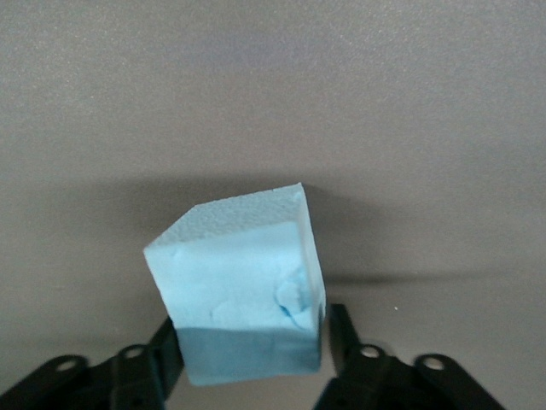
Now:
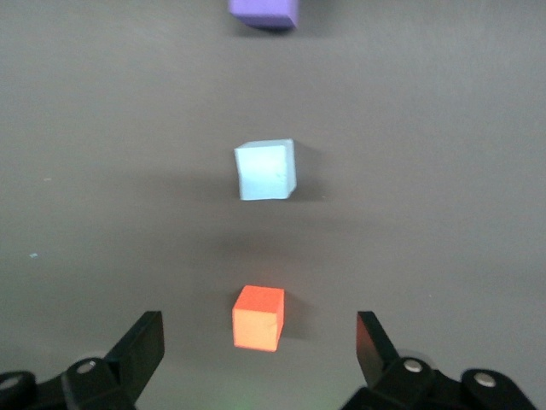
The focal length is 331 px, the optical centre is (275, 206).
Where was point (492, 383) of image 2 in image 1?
on the gripper
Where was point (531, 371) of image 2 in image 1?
out of view
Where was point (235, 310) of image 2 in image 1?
out of view
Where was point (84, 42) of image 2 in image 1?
out of view
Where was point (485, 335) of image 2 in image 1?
out of view
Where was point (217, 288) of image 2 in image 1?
out of view
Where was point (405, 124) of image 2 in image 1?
out of view
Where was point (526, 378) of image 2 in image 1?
out of view
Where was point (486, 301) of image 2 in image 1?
out of view
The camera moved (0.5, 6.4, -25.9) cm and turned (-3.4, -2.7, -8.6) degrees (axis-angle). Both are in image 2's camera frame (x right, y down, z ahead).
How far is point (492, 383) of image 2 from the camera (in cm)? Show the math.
Same point in image 1: it moves with the camera, so can't triangulate
Depth ~ 9.3 cm
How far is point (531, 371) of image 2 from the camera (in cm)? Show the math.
Same point in image 1: out of view, so can't triangulate
Depth ~ 45.6 cm
